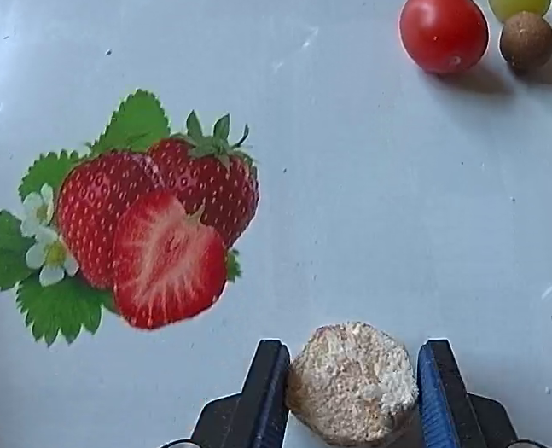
[request] What's the distance to the spot at pixel column 467, row 18 from the camera position? I need it in cm.
[reply] 15.5 centimeters.
[request] What's the distance to the spot at pixel column 447, row 96 from the camera position? I need it in cm.
[reply] 17.0 centimeters.
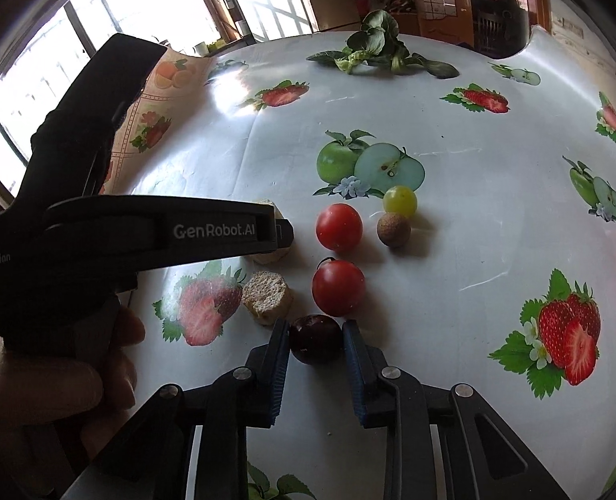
[request] What's the distance to the spot at pixel column 165, row 379 from the camera position? I need it in cm.
[reply] 14.3 centimeters.
[request] What's the distance to the spot at pixel column 120, row 186 from the camera position? I need it in cm.
[reply] 34.2 centimeters.
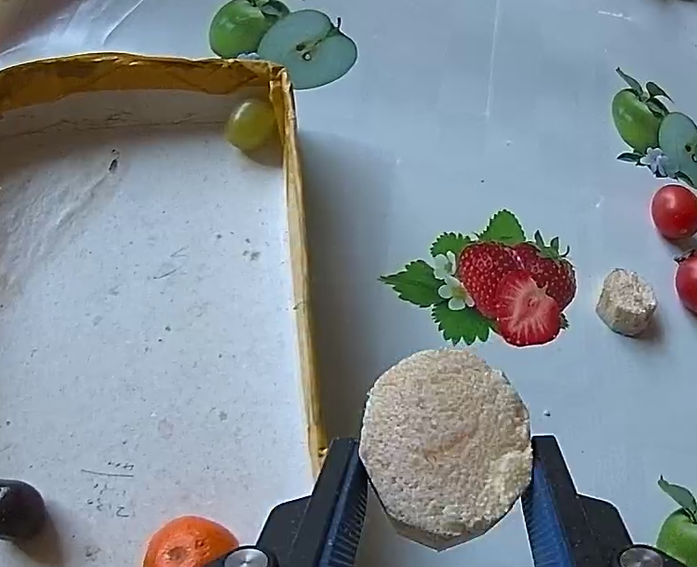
[request] What's the distance to the spot at pixel column 668, row 128 from the camera position? I need it in cm.
[reply] 32.5 centimeters.
[request] What's the distance to the spot at pixel column 340, row 169 from the camera position? I need it in cm.
[reply] 28.5 centimeters.
